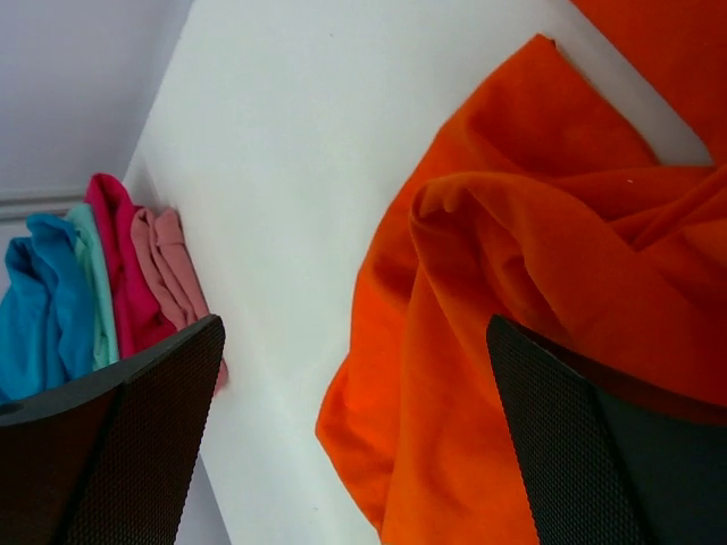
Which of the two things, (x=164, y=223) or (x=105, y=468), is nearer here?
(x=105, y=468)

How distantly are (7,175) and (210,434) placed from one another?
0.37m

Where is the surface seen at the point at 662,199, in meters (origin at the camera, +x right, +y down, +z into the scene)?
(0.095, -0.024, 0.141)

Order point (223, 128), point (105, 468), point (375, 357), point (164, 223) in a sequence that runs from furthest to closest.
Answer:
point (164, 223) → point (223, 128) → point (375, 357) → point (105, 468)

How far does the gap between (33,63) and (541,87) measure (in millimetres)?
419

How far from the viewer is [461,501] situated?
8.44 inches

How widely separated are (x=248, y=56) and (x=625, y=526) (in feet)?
1.07

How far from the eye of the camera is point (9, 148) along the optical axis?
1.494 ft

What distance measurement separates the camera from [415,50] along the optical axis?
20.8cm

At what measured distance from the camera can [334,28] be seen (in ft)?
0.80

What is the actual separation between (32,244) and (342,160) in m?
0.32

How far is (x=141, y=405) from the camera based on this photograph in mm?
96

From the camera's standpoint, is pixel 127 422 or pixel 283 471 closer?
pixel 127 422

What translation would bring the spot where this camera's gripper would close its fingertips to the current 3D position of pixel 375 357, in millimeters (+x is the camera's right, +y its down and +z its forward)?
(10, 29, 105)

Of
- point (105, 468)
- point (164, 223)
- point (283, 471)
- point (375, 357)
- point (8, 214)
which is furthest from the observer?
point (8, 214)

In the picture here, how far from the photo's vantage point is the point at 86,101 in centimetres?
43.5

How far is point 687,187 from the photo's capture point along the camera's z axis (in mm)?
135

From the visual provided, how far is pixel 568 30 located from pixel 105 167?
55.8cm

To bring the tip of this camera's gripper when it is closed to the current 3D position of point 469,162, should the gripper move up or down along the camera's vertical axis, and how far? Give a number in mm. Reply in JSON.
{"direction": "up", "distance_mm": 63}

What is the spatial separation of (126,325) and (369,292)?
0.913 ft

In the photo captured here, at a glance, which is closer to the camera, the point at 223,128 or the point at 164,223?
the point at 223,128

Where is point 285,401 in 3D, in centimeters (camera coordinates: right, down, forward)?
(-6.4, 10.3, 36.4)

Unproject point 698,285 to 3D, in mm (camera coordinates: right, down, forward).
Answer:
(99, 3, 130)

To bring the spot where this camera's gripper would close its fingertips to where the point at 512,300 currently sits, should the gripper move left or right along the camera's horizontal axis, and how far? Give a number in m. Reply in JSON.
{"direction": "right", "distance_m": 0.056}

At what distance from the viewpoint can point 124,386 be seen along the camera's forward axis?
3.51 inches

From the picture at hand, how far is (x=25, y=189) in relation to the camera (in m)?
0.53

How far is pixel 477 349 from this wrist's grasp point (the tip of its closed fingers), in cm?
5.3
